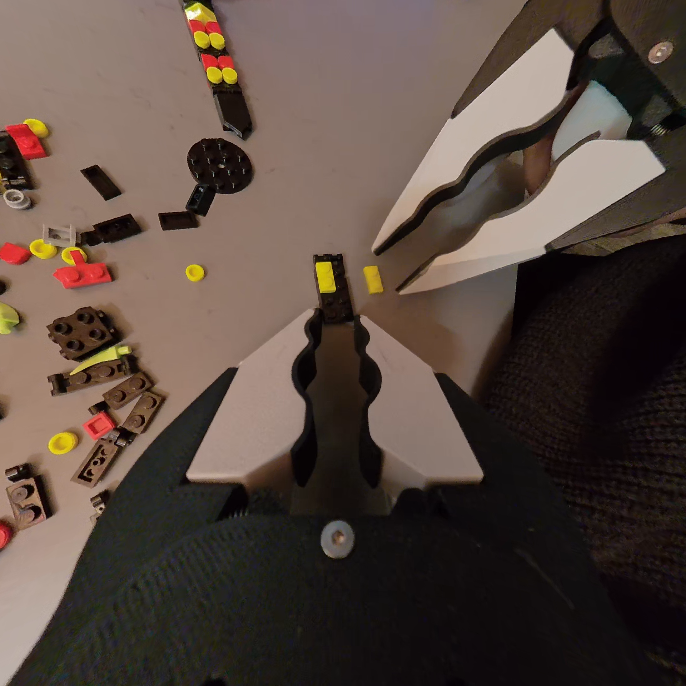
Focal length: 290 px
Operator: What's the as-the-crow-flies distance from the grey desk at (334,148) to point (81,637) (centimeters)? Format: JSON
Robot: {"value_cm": 22.0}
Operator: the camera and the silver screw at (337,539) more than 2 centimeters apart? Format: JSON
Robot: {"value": true}
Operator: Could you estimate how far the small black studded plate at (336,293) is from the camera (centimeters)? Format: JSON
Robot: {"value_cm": 15.5}
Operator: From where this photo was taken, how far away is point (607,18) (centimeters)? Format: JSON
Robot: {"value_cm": 10.0}
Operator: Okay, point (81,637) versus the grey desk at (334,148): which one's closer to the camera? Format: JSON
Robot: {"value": "point (81,637)"}
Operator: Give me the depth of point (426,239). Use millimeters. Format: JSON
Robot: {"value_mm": 189}
